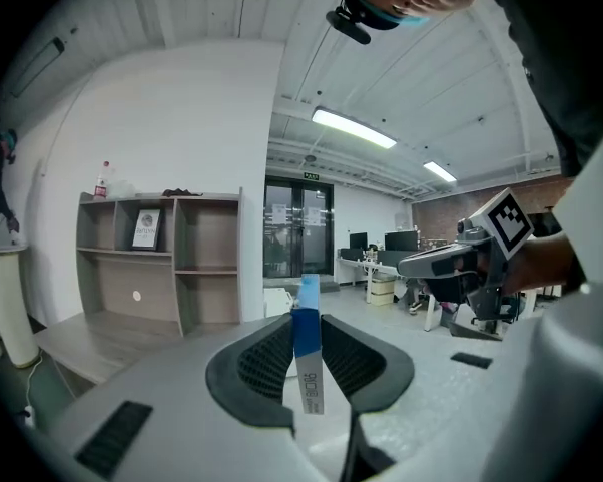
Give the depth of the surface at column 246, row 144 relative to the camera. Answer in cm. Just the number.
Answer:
67
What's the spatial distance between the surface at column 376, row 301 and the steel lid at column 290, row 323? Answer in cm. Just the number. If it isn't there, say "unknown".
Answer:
unknown
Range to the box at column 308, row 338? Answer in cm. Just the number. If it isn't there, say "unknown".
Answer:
9
